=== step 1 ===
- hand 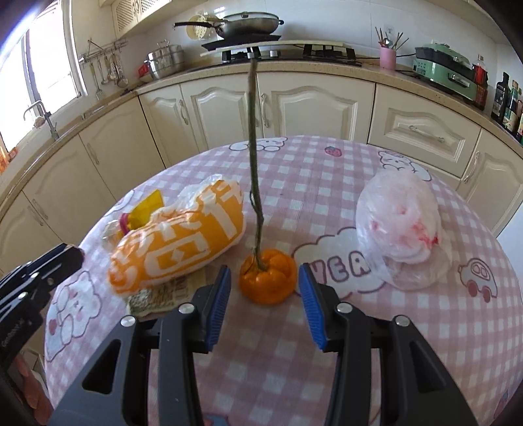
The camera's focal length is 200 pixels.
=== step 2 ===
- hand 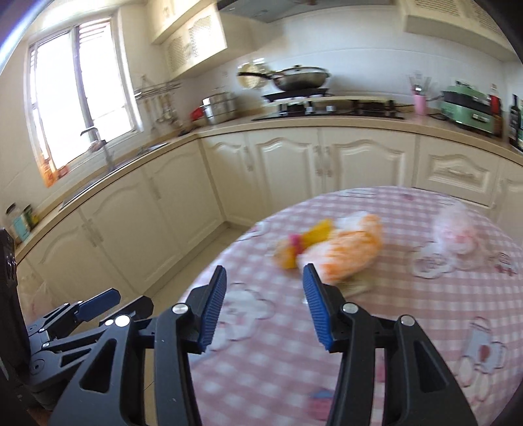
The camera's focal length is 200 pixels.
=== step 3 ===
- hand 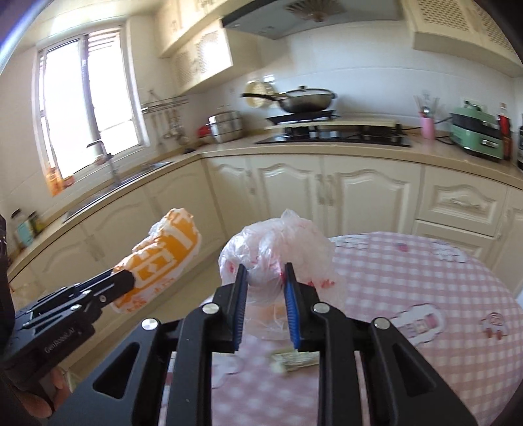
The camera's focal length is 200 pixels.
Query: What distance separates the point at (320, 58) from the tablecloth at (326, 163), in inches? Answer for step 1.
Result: approx. 28.5 inches
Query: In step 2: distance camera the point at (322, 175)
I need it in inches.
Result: approx. 33.9 inches
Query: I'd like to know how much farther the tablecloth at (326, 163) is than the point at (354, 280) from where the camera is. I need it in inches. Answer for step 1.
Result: approx. 3.5 inches
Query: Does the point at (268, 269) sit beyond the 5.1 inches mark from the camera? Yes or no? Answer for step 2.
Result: yes
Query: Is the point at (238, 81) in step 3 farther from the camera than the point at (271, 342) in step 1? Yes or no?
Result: yes
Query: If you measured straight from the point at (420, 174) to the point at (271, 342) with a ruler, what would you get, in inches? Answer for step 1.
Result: approx. 9.9 inches
